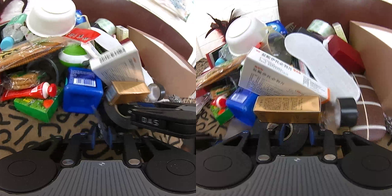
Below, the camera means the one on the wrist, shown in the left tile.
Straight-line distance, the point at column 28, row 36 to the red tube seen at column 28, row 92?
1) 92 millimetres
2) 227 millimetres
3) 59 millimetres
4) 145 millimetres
4
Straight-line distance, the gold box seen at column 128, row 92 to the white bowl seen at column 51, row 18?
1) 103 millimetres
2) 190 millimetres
2
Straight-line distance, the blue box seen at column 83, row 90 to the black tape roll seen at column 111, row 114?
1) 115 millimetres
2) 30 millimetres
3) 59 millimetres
3
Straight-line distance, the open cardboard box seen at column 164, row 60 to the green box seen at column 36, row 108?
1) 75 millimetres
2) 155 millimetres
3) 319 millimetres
3
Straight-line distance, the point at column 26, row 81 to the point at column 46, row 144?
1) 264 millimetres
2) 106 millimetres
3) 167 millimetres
2
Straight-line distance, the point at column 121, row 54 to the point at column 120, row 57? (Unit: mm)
5 millimetres.
